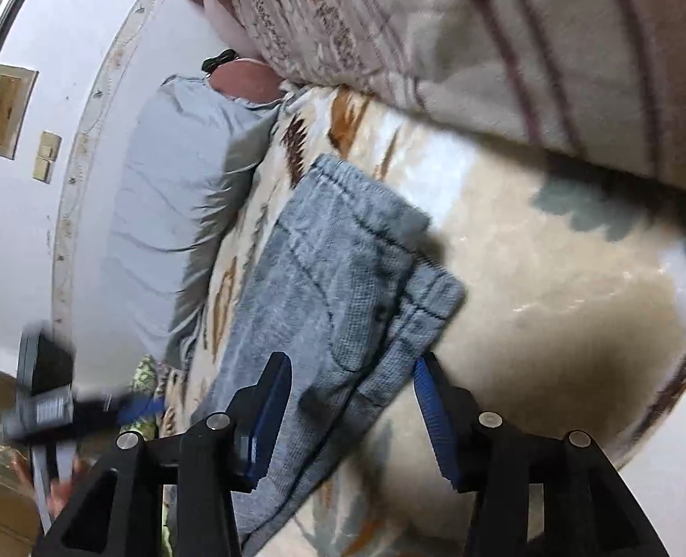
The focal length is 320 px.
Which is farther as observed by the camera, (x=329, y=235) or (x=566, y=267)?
(x=329, y=235)

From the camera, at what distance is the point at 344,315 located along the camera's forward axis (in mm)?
127

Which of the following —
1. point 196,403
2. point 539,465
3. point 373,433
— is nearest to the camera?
point 539,465

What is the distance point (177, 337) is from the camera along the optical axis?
0.642m

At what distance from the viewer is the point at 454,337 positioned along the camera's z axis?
0.115m

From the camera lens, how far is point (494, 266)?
107 mm

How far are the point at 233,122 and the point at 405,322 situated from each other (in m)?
0.549

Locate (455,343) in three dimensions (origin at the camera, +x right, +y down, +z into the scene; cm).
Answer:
(4.3, 2.5, 11.4)

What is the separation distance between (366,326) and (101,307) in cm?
125.1

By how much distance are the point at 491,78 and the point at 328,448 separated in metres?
0.177

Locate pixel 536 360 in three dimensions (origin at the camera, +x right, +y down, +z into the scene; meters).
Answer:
(0.062, 0.026, 0.086)

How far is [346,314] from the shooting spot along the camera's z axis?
12.7 centimetres

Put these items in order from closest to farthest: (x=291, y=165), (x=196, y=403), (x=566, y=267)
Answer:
(x=566, y=267) → (x=291, y=165) → (x=196, y=403)

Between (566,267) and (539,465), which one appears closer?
(539,465)

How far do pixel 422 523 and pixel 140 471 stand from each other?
4.35 inches

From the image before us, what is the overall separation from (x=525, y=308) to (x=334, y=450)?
116 millimetres

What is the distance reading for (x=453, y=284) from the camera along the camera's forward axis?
4.51 inches

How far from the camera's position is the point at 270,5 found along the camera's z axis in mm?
288

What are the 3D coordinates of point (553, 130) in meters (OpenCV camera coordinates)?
(0.062, -0.043, 0.071)

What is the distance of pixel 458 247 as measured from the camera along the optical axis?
0.396ft

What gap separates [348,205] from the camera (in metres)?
0.154

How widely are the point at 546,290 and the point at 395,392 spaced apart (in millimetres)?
75

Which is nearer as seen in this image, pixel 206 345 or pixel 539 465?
pixel 539 465
